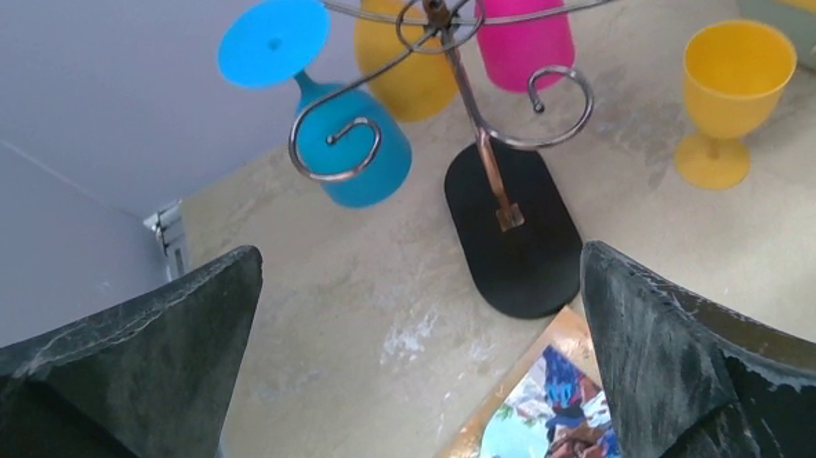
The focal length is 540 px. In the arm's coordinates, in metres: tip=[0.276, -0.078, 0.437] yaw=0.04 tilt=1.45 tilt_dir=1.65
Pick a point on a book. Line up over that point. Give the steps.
Book: at (541, 435)
Going straight down, the gripper lands at: (554, 450)
Error right in the image ~ -0.009 m
Error up in the image ~ 0.013 m
Image right, in the arm's axes = (cos(yaw), sin(yaw)) = (cos(0.04), sin(0.04)) = (0.999, 0.040)
Image up, in the arm's axes = (-sin(yaw), cos(yaw)) = (-0.040, 0.999)
Move = error right * image right + error up * image up = -0.009 * (0.999, 0.040) + 0.013 * (-0.040, 0.999) = (-0.010, 0.013) m
Goal = tip + move = (0.276, -0.078) + (-0.010, 0.013) = (0.266, -0.065) m
Length of the move = sqrt((-0.010)**2 + 0.013**2) = 0.016 m
Lined up before the move (within 0.02 m)? 0.016 < 0.02, so yes
